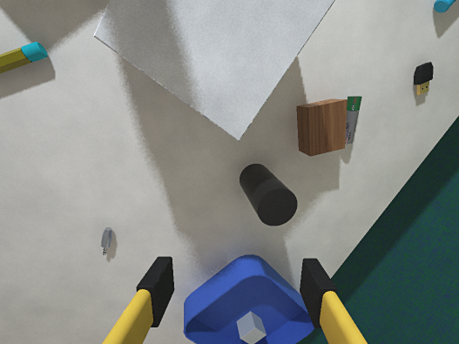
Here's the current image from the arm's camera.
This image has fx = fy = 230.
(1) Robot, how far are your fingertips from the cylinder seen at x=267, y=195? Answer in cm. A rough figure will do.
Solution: It measures 9 centimetres.
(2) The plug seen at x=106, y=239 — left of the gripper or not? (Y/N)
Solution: Y
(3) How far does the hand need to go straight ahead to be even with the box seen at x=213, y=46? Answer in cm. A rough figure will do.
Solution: About 5 centimetres.
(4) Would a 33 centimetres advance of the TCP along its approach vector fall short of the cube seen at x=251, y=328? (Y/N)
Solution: N
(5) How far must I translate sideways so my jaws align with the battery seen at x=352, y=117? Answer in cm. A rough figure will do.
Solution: Approximately 13 centimetres right.
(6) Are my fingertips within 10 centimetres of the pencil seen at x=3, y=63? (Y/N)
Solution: N
